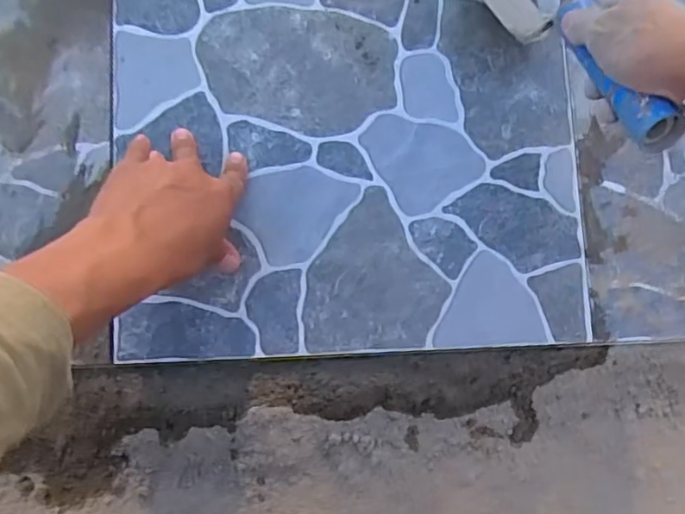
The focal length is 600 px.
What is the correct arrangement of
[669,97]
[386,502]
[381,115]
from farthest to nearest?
[381,115]
[386,502]
[669,97]

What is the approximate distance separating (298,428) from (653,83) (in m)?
0.36

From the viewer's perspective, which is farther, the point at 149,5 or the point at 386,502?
the point at 149,5

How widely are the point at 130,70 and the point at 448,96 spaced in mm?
273

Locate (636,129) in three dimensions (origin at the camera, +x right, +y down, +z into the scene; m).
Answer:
(0.197, -0.084, 0.396)

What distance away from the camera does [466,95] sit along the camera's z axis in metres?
0.56

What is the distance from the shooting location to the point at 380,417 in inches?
20.01

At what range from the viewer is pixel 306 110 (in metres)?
0.55

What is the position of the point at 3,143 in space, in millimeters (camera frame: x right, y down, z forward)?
(-269, -87, 534)

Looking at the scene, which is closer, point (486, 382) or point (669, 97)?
point (669, 97)

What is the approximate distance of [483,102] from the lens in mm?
559

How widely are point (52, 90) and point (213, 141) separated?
135 mm

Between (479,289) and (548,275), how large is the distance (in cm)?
6.5

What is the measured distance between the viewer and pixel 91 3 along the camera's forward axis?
567mm

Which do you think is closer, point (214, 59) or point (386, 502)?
point (386, 502)

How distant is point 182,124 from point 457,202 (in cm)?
24.3

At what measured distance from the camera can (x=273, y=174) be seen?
0.53 meters

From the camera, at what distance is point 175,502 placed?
0.49m

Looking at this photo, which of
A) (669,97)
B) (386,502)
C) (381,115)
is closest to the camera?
(669,97)

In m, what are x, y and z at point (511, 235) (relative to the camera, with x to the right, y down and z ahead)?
(0.152, -0.018, 0.531)

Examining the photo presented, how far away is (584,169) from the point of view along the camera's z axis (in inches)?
21.68

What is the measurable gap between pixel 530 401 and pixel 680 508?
17.8cm

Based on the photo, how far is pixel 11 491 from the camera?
49.7cm
